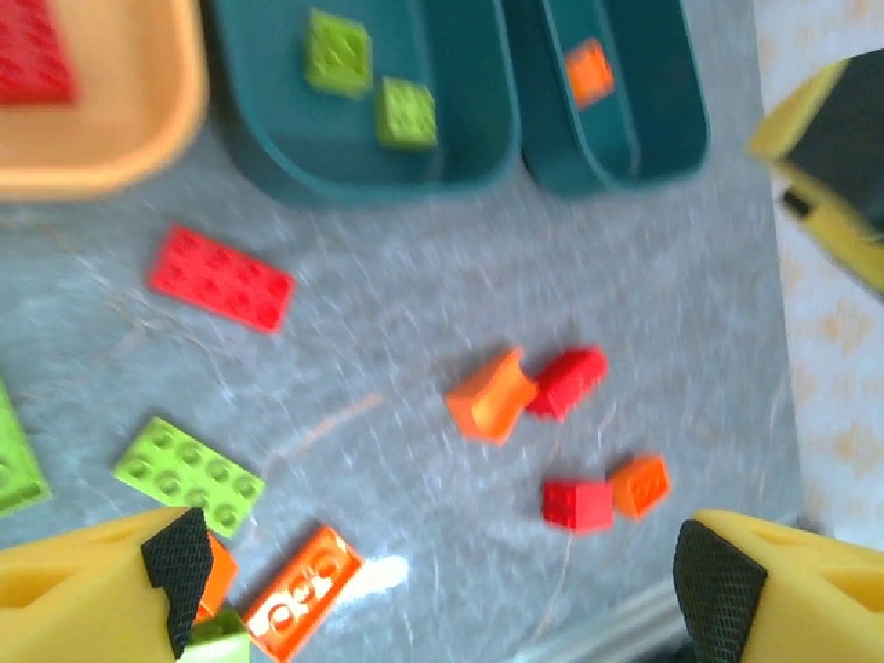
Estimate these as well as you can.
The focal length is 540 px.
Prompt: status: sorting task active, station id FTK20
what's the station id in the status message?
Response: FTK20

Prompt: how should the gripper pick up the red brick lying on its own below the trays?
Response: grip it gently across its long sides

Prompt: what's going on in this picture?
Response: red, orange and green toy bricks are scattered on a grey marbled surface near some teal and orange trays, with yellow and black gripper fingers at the edges.

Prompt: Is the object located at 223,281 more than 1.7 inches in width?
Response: no

